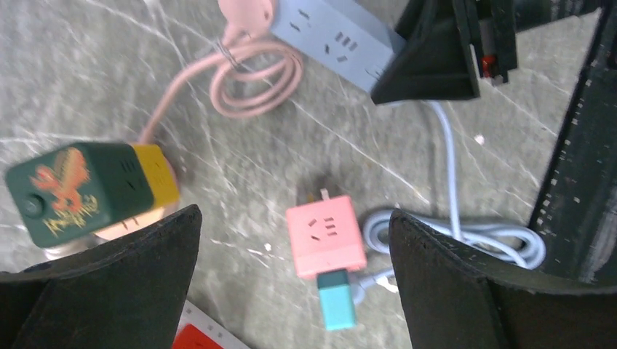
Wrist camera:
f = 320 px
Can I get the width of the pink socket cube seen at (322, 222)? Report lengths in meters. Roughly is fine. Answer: 0.06m
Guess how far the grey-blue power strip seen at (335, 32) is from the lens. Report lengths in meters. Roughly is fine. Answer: 0.22m
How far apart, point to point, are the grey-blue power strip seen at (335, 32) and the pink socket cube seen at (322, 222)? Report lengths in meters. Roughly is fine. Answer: 0.15m
